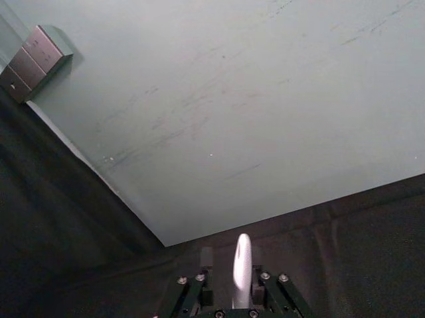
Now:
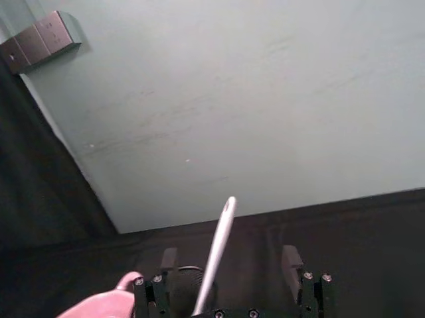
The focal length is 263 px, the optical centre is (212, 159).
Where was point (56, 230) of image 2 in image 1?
[96, 248]
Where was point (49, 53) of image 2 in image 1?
[44, 73]
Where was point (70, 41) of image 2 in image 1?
[60, 55]
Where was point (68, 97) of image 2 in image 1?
[75, 114]
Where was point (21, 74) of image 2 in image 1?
[27, 101]
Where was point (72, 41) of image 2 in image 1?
[61, 54]
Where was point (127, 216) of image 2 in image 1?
[163, 222]
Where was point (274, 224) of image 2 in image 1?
[323, 221]
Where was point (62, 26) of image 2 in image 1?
[48, 40]
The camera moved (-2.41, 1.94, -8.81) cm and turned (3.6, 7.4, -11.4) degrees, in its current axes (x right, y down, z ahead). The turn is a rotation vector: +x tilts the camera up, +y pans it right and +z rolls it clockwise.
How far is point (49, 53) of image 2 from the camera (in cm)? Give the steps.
In image 1: (44, 73)
Lens distortion: small
Corrected for the turn = (44, 73) rotated by (-3.6, -7.4, 11.4) degrees = (18, 47)
Shift in x = 18 − 49 = -31 px
Pixels from centre = 18 − 212 = -194 px
Depth = (focal length × move right − pixels from centre × move ahead) ÷ shift = (263 × (-2.41) − (-194) × (-8.81)) ÷ (-31) = (-633.83 − 1709.14) ÷ (-31) = -2342.97 ÷ (-31) = 75.6 cm
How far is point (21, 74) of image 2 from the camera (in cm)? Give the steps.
In image 1: (27, 101)
Lens distortion: small
Corrected for the turn = (27, 101) rotated by (-3.6, -7.4, 11.4) degrees = (-9, 71)
Shift in x = -9 − 21 = -30 px
Pixels from centre = -9 − 212 = -221 px
Depth = (focal length × move right − pixels from centre × move ahead) ÷ shift = (263 × (-2.41) − (-221) × (-8.81)) ÷ (-30) = (-633.83 − 1947.01) ÷ (-30) = -2580.84 ÷ (-30) = 86.0 cm
